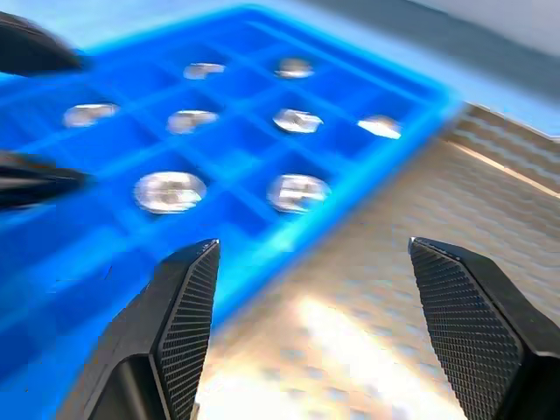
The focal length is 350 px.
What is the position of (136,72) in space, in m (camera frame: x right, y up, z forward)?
(-0.118, 0.118, 0.292)

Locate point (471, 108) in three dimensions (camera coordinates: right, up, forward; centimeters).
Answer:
(16.8, 8.8, 29.4)

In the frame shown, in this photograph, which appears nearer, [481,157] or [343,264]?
[343,264]

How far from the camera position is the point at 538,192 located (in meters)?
0.294

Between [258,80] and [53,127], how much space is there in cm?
16.6

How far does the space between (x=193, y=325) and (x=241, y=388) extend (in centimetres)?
11.8

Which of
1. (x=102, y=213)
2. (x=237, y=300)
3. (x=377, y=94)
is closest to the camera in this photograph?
(x=237, y=300)

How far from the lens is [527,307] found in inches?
2.60

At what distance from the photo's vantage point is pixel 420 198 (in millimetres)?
275

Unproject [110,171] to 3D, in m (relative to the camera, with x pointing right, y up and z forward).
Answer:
(-0.100, 0.024, 0.210)

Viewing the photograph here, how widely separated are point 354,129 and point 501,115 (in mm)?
130

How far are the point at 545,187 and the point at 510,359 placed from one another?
0.304m

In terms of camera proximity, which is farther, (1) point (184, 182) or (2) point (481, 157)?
(2) point (481, 157)

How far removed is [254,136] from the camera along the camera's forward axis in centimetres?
26.0

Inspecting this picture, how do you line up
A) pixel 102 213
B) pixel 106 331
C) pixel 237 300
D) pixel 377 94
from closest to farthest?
pixel 106 331 → pixel 237 300 → pixel 102 213 → pixel 377 94

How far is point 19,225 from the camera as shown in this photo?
0.585 feet

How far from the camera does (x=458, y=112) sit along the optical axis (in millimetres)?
301

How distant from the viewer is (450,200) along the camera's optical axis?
278mm

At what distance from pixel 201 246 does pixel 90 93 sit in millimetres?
243

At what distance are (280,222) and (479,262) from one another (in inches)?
4.74

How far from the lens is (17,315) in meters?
0.153

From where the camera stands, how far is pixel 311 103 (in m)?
0.277
